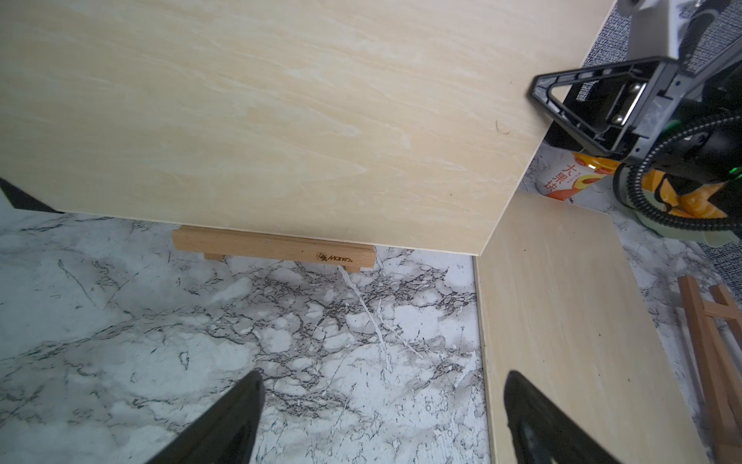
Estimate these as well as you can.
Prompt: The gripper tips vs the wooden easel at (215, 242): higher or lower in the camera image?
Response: Lower

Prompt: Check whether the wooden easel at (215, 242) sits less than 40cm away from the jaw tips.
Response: Yes

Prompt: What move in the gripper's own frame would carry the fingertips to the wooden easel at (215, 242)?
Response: Left 15.8cm, down 2.9cm and forward 15.7cm

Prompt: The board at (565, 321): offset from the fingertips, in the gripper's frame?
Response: Right 25.9cm, down 17.3cm and forward 20.9cm

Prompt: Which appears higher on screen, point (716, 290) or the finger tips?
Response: Point (716, 290)

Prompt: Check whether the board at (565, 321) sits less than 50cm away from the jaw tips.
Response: Yes

